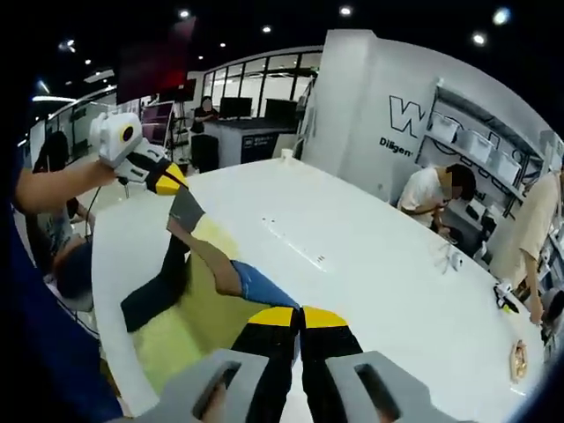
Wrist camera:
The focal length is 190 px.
Let me know the depth of the spot at [135, 179]. Report lengths in centimeters. No need to be exact. Digits only. 21
Tell me the distance between the spot at [155, 163] and the spot at [145, 159]. Report lengths in centimeters. No need to be exact. Digits only. 2
what is distance of the spot at [160, 185] to the camera
Report lengths in centimeters. No need to be exact. Digits only. 22
